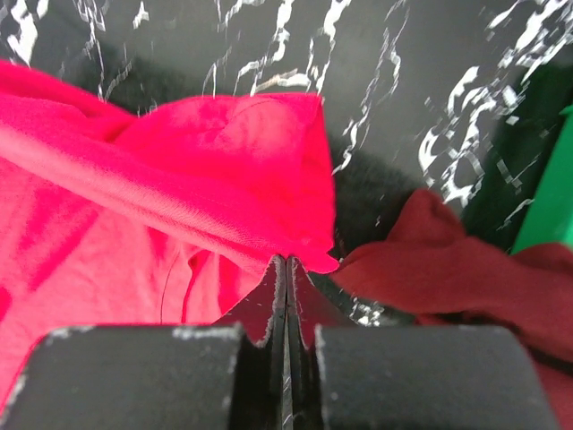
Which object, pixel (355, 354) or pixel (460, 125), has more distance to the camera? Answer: pixel (460, 125)
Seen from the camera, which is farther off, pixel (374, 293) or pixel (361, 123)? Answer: pixel (361, 123)
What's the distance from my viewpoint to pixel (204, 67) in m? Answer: 0.247
